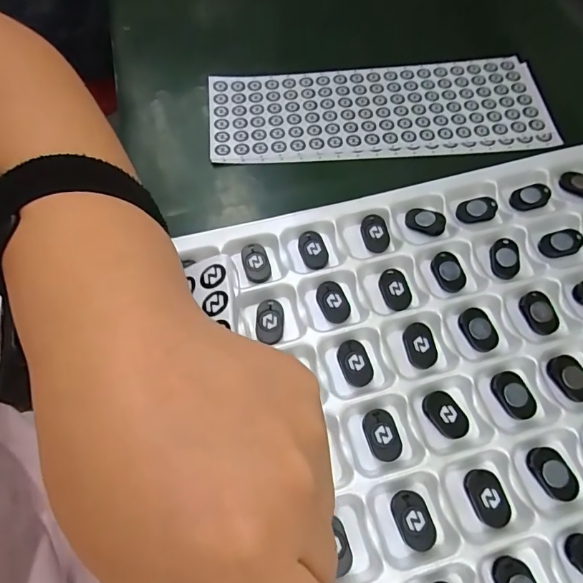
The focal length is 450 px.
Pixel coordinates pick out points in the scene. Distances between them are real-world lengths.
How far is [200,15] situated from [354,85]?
1.221ft

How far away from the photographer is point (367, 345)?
28.7 cm

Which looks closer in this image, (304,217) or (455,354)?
(455,354)

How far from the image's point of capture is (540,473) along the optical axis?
0.247 meters

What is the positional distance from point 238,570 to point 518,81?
47.3cm

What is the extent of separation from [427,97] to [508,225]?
0.563 feet

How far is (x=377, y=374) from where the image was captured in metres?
0.279

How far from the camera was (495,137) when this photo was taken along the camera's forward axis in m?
0.396

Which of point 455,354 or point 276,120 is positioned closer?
point 455,354

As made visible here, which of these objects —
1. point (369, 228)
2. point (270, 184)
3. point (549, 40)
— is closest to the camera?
point (369, 228)

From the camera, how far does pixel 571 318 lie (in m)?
0.291

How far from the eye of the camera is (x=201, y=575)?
10.1cm

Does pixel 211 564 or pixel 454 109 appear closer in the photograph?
pixel 211 564

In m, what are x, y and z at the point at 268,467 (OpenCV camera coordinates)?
(-0.006, 0.046, 0.116)

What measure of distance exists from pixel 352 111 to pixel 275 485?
0.374 metres

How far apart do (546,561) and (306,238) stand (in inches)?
9.15

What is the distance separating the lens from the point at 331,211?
333mm

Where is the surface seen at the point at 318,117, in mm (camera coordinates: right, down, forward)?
(25, -160, 411)

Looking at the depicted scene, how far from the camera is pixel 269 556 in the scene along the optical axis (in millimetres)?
103

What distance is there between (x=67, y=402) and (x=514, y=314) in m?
0.270

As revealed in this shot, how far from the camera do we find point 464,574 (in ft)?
0.744

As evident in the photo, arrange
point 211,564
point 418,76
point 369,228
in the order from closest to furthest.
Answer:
point 211,564
point 369,228
point 418,76

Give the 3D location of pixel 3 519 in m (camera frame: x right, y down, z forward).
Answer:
(-0.127, 0.101, 0.198)
